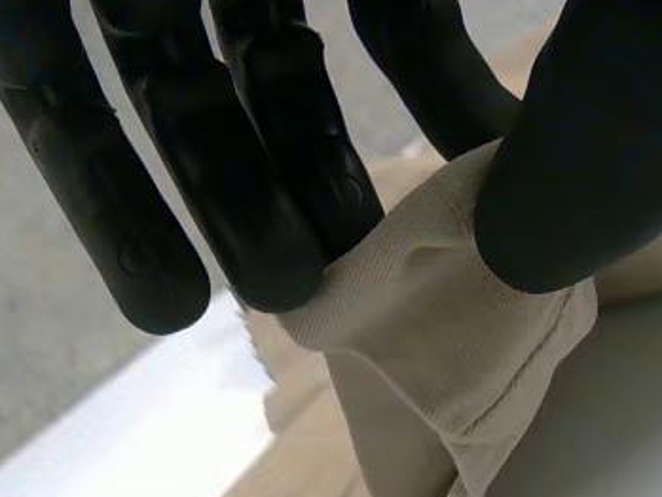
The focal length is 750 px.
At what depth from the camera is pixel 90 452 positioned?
0.561m

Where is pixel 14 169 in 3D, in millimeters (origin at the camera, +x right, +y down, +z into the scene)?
(-258, -63, 626)

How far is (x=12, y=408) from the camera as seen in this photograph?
0.630 m

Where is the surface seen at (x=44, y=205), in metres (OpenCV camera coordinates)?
(-0.238, -0.034, 0.636)

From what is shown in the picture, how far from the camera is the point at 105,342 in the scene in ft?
2.160

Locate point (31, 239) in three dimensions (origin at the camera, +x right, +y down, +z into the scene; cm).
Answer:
(-24.9, -0.6, 63.3)

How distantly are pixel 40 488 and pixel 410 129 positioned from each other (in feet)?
1.587

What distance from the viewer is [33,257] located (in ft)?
2.080

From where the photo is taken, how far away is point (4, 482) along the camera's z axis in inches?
23.24

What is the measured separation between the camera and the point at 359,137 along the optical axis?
758 millimetres

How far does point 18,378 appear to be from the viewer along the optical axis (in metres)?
0.632

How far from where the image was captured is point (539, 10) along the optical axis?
849 millimetres

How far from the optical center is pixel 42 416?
63.9cm
